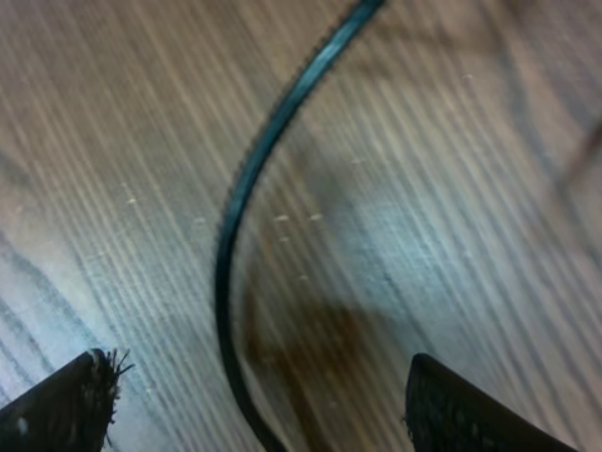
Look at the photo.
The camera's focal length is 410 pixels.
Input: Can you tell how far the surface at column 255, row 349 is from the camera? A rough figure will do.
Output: 5 inches.
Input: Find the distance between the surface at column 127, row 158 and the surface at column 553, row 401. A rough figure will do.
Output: 6 inches.
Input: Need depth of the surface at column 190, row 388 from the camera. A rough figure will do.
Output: 5 inches.
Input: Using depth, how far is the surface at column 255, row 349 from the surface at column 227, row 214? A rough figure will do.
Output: 2 inches.
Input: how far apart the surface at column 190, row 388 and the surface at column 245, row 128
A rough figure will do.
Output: 3 inches.
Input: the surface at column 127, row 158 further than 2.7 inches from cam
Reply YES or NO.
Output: YES.
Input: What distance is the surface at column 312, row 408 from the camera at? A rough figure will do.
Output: 5 inches.
